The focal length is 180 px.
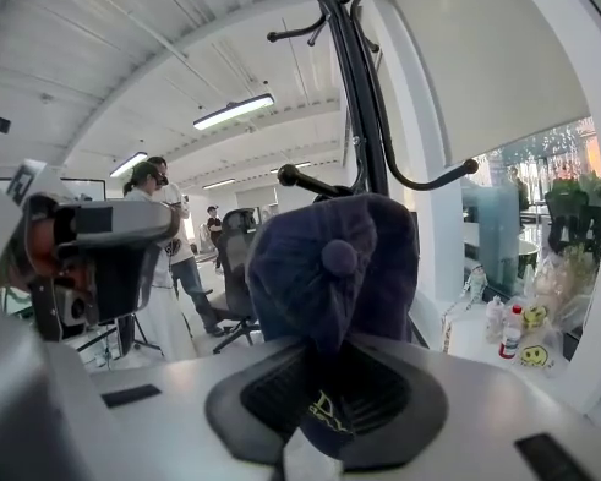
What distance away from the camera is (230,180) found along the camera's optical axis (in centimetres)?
395.9

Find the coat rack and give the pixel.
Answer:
(353, 67)

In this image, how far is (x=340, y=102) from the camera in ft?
8.34

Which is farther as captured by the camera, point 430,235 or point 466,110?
point 430,235

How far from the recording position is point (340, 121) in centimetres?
312.8

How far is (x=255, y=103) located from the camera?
2.06 metres

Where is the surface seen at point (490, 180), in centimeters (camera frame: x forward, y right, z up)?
(61.6, 92.5, 30.8)

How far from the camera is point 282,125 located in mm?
3070

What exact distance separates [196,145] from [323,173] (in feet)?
8.82

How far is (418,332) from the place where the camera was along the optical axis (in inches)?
44.70

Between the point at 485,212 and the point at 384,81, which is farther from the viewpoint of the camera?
the point at 384,81

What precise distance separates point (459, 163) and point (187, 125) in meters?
3.78

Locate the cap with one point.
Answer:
[334,261]

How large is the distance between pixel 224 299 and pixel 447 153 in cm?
176.0

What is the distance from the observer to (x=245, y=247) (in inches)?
52.96

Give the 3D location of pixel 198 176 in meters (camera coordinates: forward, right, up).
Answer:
(4.103, -2.442, 1.504)

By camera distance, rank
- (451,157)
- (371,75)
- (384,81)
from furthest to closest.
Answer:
(384,81) > (451,157) > (371,75)

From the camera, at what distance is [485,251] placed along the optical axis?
86.6cm

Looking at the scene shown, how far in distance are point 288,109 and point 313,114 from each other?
0.46m
